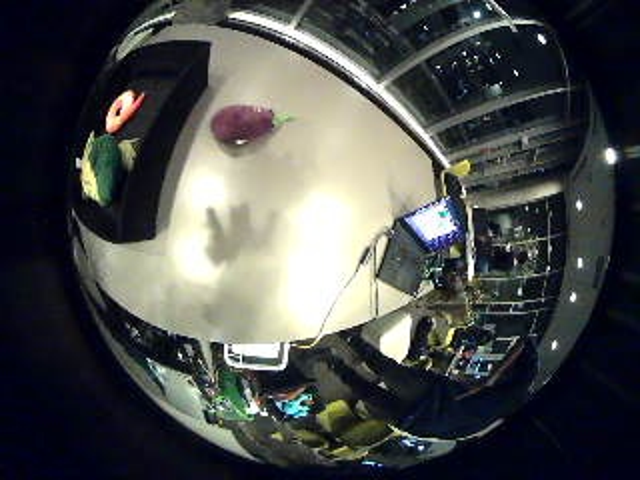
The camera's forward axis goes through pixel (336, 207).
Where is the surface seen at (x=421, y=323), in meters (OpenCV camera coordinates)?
(1.303, 1.977, 1.783)

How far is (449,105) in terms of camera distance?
86.15 inches

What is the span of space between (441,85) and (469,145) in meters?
1.367

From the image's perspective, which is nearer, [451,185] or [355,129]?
[355,129]

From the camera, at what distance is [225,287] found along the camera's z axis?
23.2cm

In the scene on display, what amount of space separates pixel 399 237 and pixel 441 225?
0.200 m

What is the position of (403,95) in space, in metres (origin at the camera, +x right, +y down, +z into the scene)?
(1.001, -1.677, 1.972)

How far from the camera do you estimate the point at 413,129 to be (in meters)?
1.975

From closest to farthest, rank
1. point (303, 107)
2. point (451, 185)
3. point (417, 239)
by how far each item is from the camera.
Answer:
point (303, 107)
point (417, 239)
point (451, 185)

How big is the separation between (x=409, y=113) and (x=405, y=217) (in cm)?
212.2

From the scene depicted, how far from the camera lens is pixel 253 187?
308mm

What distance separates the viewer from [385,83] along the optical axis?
1544mm

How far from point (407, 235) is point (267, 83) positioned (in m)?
0.772

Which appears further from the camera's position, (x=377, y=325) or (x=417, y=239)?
(x=377, y=325)

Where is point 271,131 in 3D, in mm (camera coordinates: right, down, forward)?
(-163, -164, 316)

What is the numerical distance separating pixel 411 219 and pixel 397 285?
10.80 inches

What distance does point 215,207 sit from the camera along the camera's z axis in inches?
9.90

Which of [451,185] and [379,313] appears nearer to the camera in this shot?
[379,313]

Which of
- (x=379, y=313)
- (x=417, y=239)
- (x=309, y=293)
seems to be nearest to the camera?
(x=309, y=293)

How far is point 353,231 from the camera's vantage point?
46.3 centimetres

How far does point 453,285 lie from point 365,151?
4.762 ft

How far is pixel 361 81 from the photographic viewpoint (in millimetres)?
1405

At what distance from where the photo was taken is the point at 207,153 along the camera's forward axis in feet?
0.819
